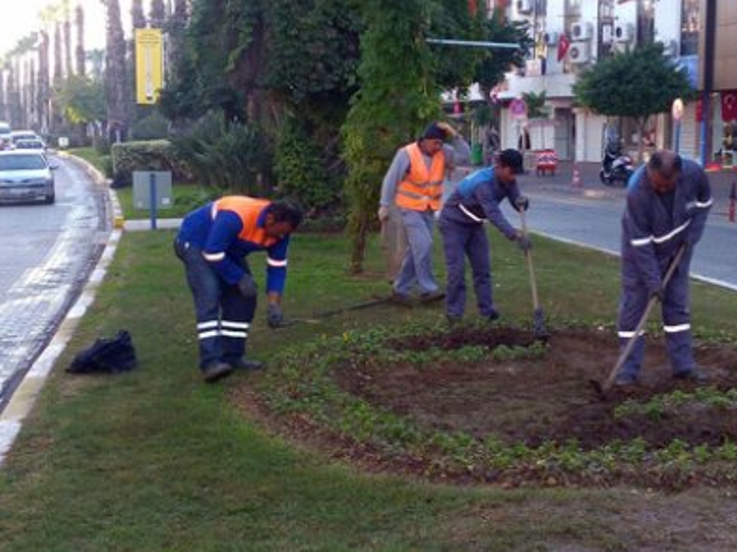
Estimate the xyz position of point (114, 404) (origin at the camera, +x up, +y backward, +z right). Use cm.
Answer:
(-81, -758, -161)

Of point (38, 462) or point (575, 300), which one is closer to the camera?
point (38, 462)

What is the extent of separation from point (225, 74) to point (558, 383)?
14185 millimetres

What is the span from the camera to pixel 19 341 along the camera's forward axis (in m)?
10.6

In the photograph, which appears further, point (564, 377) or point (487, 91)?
point (487, 91)

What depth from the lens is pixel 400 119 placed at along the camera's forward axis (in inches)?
488

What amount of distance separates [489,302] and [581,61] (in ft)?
142

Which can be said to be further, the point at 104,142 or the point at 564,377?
the point at 104,142

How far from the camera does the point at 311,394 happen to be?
24.0ft

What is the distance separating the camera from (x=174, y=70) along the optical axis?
120 ft

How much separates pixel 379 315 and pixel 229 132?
33.0ft

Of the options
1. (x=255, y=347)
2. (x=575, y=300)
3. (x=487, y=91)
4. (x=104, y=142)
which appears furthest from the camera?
(x=104, y=142)

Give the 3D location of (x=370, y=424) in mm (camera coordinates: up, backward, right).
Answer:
(-817, -6469, 11)

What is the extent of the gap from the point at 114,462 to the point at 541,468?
2.25m

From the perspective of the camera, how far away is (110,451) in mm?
6472

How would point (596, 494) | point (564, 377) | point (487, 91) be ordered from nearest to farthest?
point (596, 494) → point (564, 377) → point (487, 91)

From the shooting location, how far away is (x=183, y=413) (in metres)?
7.20

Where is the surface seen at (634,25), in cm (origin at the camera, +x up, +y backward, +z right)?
(1007, -4661, 1066)

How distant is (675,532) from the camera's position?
482 centimetres

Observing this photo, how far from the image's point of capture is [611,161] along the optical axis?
122 ft

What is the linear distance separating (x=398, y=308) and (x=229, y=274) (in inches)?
126

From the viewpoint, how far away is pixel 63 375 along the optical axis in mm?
8633

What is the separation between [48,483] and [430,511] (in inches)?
78.6
